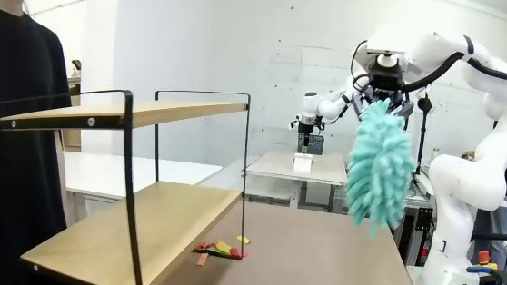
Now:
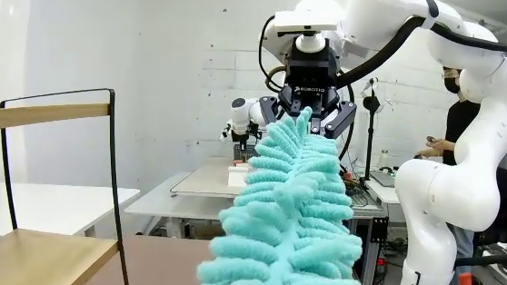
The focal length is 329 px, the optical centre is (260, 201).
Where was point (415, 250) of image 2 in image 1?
[443, 223]
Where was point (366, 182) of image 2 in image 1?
[416, 176]
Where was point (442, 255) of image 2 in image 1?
[462, 228]
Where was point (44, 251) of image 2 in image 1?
[192, 193]
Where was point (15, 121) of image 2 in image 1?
[216, 111]
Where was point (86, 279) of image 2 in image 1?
[228, 209]
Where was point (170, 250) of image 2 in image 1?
[258, 211]
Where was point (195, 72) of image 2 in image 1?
[264, 64]
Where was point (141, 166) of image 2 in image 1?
[208, 148]
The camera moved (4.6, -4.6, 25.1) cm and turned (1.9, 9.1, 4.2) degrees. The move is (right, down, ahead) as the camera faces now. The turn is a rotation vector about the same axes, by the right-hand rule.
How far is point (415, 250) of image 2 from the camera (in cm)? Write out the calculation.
Same point in image 1: (443, 223)
Lens distortion: too large to triangulate
Depth by eye ≈ 62.8 cm
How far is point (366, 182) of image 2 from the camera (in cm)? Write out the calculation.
Same point in image 1: (416, 176)
Lens distortion: too large to triangulate
Depth by eye ≈ 199.1 cm
